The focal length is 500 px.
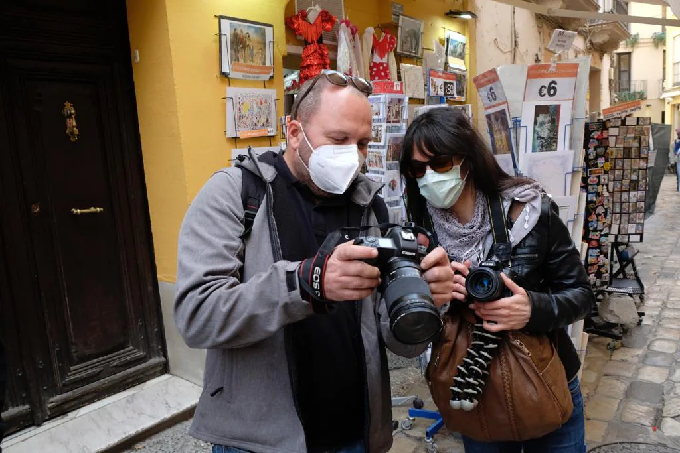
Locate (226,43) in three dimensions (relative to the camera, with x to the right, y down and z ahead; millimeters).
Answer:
(-817, -1315, 3602)

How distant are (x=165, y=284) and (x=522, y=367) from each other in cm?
271

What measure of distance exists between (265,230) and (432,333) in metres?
0.51

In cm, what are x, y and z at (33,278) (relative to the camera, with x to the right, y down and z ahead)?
(-185, 32, 303)

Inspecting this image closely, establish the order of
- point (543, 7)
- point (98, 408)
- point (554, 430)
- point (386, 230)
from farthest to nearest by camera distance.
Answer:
point (543, 7), point (98, 408), point (554, 430), point (386, 230)

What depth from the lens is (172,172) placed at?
3.44m

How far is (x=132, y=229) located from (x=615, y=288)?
443cm

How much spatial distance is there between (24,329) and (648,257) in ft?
27.2

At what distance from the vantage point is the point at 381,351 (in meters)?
1.48

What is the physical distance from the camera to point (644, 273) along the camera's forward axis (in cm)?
699

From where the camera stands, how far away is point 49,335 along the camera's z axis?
3123 millimetres

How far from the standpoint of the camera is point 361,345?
1.43 meters

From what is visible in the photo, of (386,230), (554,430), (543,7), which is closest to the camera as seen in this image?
(386,230)

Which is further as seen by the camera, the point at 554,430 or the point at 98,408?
the point at 98,408

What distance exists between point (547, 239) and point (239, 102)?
2665mm

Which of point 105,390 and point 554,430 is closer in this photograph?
point 554,430

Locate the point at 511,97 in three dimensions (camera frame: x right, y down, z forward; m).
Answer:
(1.09, -0.82, 3.20)

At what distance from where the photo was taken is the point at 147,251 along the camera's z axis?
3.64 m

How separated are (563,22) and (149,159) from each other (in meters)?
9.76

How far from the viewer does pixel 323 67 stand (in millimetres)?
4297

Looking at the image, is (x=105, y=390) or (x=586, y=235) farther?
(x=586, y=235)

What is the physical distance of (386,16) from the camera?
18.0 feet

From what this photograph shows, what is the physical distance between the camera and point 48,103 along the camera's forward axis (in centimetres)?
310
